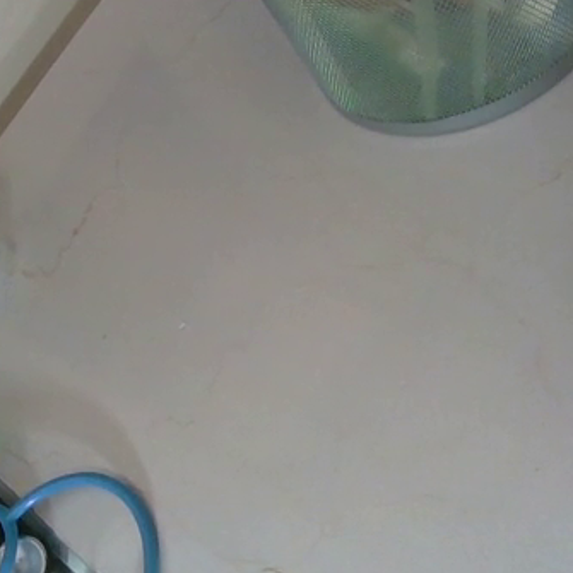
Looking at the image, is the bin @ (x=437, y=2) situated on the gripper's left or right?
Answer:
right
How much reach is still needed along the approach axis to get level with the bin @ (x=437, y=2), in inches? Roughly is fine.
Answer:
13 inches
